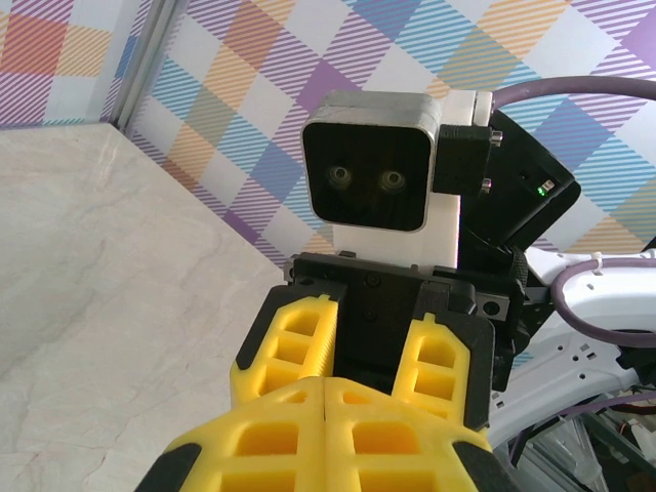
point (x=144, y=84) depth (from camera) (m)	0.81
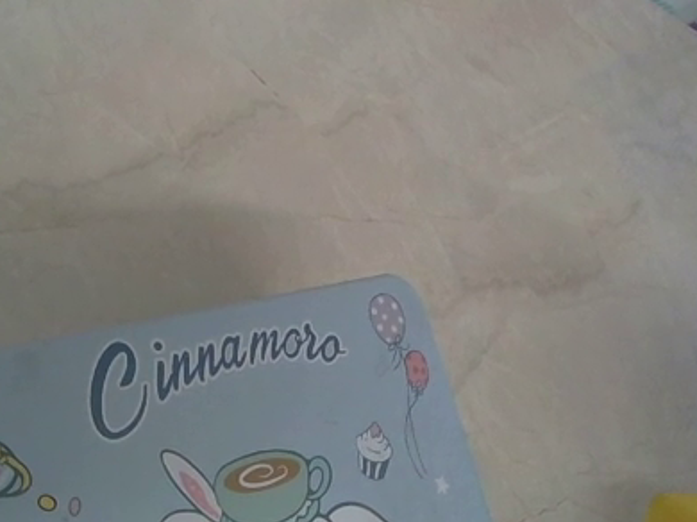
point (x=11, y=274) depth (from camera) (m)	0.23
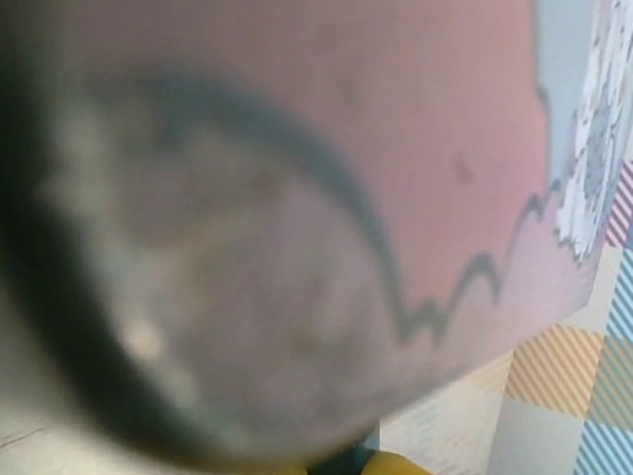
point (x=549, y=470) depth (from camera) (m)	0.65
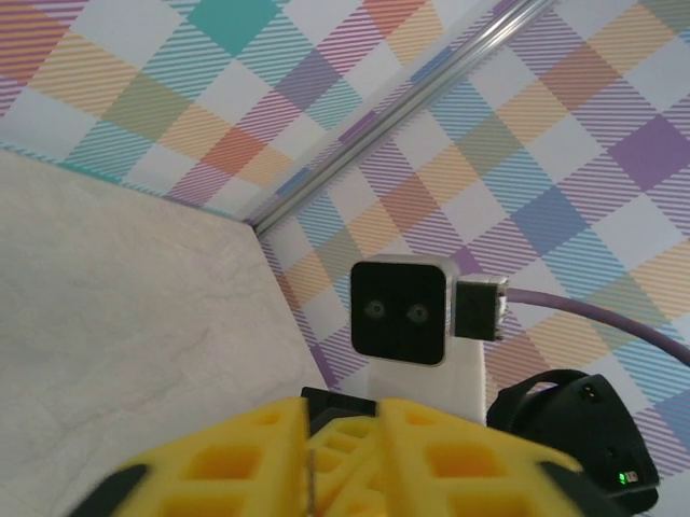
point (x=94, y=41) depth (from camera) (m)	0.47
